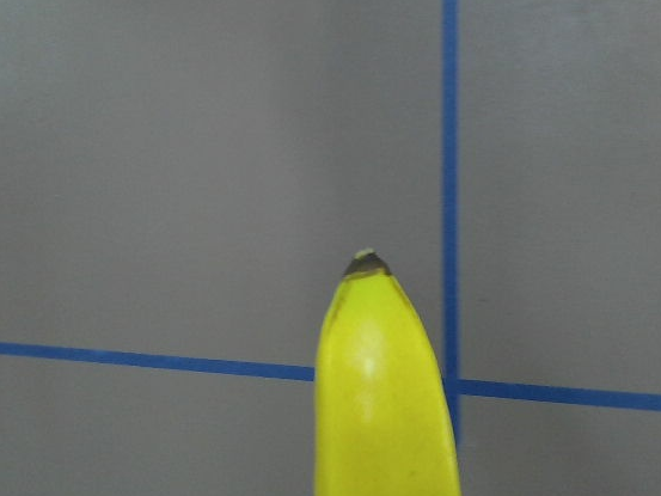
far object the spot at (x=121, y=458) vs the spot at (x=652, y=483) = The spot at (x=121, y=458)
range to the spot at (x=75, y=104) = 43.8 centimeters
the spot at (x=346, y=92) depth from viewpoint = 37.9 centimeters
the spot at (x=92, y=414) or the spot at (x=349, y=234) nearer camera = The spot at (x=349, y=234)
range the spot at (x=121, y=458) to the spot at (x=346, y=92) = 32.4 centimeters
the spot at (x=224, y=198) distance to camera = 40.4 centimeters
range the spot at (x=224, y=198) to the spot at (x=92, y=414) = 20.1 centimeters
